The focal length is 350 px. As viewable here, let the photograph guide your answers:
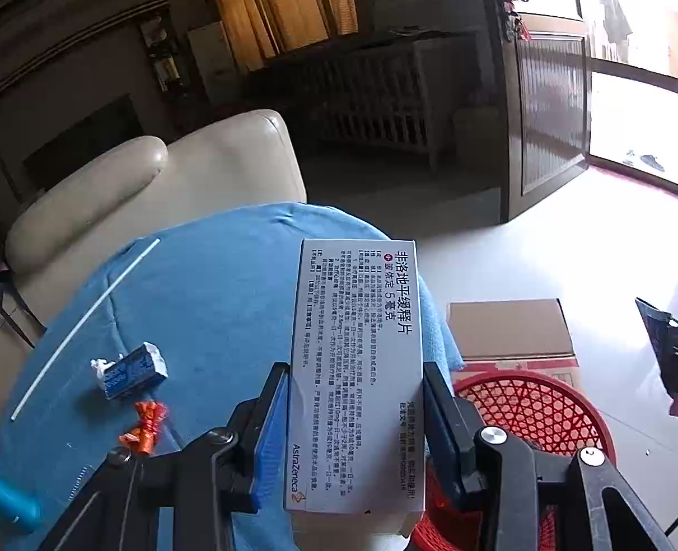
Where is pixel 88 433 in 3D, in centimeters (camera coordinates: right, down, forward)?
(-36.2, 22.1, 35.5)

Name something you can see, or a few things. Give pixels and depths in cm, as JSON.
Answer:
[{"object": "orange candy wrapper", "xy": [145, 428], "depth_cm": 32.5}, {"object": "open door", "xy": [548, 112], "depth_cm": 128.2}, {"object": "cream leather sofa", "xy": [140, 179], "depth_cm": 73.1}, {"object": "cardboard box", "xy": [512, 327], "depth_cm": 54.1}, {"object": "blue-clothed table", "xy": [218, 291], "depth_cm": 53.6}, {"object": "white medicine box", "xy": [355, 364], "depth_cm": 10.9}]

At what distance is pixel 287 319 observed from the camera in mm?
446

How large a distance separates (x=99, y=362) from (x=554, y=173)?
1.98 meters

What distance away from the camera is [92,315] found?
59.4cm

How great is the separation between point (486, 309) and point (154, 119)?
4.69m

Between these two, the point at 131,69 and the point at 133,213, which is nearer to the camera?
the point at 133,213

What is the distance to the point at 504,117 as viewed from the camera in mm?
1183

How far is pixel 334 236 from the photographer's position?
57.5 cm

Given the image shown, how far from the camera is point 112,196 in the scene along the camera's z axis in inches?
27.23

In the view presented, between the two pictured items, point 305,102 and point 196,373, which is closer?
point 196,373

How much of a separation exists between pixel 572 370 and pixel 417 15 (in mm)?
2461

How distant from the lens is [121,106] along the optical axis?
3.33 meters

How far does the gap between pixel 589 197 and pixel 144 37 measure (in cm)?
510.4

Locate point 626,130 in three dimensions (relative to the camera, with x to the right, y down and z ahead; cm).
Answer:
(186.6, -97.3, 150.2)

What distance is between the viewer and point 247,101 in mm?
3746

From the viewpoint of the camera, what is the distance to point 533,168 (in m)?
1.40
